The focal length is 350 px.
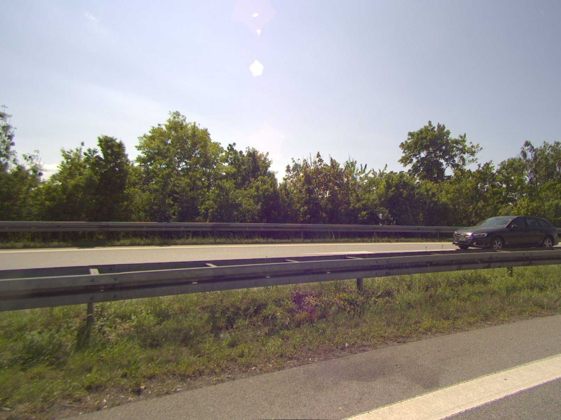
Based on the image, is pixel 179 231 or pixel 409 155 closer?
pixel 179 231

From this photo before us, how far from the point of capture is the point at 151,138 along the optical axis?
72.8ft

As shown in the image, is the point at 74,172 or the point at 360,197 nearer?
the point at 74,172

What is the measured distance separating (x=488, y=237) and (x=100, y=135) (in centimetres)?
1613

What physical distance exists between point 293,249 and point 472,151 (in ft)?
81.8

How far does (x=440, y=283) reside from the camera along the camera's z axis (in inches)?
251

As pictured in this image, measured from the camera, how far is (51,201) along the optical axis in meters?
13.2

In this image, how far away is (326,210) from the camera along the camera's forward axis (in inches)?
771

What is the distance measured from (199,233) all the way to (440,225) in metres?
12.8

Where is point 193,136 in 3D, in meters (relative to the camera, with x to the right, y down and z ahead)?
(-5.37, -4.38, 21.65)

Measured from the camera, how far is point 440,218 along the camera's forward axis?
822 inches

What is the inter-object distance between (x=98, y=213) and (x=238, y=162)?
10351mm

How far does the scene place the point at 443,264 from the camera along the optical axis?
6.19m

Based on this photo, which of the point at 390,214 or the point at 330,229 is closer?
the point at 330,229

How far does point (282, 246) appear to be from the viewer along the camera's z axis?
12575mm

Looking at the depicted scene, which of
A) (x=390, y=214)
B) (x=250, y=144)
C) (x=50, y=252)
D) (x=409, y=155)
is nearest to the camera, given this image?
(x=50, y=252)

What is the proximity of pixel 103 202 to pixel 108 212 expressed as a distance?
228cm

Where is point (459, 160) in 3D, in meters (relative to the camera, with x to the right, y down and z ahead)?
(15.70, -4.16, 29.54)

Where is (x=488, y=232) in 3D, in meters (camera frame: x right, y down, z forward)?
(8.38, 0.88, 13.45)

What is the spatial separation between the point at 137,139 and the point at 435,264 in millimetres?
18251

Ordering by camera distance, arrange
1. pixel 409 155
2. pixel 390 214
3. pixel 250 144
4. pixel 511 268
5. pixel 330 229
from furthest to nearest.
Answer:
pixel 409 155 > pixel 250 144 > pixel 390 214 > pixel 330 229 > pixel 511 268

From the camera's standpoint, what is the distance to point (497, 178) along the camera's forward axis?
2707 centimetres

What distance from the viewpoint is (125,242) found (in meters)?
12.4
